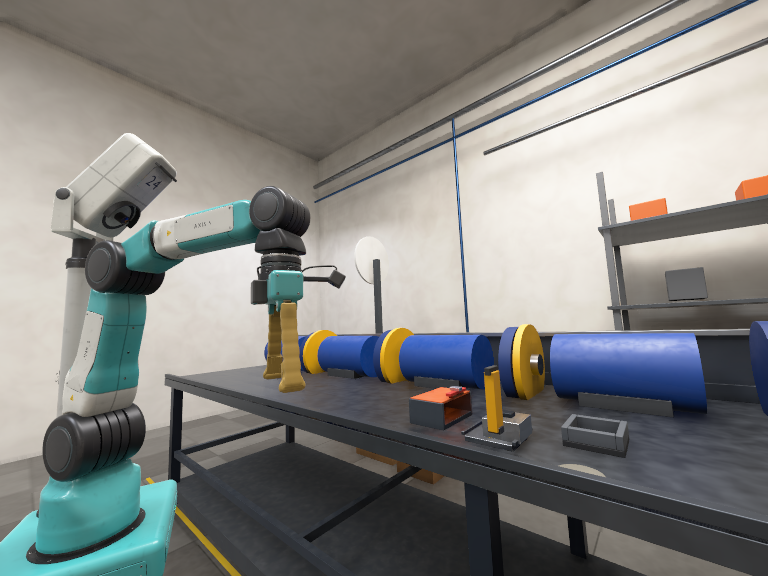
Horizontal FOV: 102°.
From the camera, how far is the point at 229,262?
16.138 feet

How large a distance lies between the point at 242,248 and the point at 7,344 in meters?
2.730

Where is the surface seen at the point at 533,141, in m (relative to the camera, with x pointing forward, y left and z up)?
(3.702, -1.764, 1.728)

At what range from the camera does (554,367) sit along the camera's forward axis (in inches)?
47.64

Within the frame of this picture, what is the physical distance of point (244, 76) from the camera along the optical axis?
4.233 meters

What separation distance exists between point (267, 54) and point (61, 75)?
2.378 meters

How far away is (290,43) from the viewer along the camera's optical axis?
12.366 feet

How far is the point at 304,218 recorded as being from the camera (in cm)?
52.6

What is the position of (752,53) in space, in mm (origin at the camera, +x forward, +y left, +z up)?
(2597, -3049, 1941)

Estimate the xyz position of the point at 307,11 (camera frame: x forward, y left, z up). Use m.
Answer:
(3.395, 0.828, 2.991)

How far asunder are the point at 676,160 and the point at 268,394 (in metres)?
3.891

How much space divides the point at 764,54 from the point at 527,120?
1.834m

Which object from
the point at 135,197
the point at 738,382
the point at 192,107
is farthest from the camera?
the point at 192,107

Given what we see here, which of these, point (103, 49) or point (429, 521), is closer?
point (429, 521)

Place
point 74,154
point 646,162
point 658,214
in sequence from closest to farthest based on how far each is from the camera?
point 658,214, point 646,162, point 74,154

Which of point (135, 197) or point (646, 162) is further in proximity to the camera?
point (646, 162)

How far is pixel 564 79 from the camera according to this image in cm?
352.2

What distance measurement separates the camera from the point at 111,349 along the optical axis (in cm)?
60.5

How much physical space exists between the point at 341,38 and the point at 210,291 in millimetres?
3779

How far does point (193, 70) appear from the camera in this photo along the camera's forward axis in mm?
4103

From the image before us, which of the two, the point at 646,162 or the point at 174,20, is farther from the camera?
the point at 174,20

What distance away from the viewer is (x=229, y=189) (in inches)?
198.41

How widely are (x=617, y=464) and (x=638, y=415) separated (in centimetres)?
45.8
